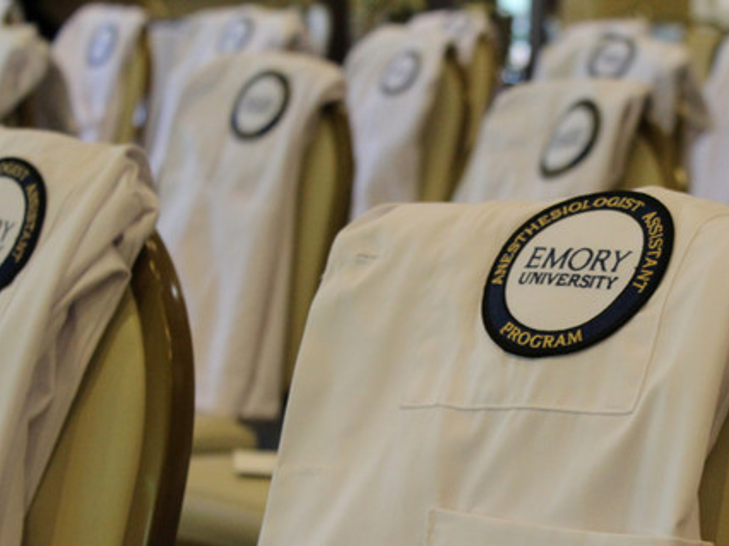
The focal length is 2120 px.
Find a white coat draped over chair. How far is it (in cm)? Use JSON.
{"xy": [240, 218], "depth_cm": 281.9}
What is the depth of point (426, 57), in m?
3.834
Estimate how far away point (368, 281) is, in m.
1.638
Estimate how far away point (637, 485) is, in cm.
149.8
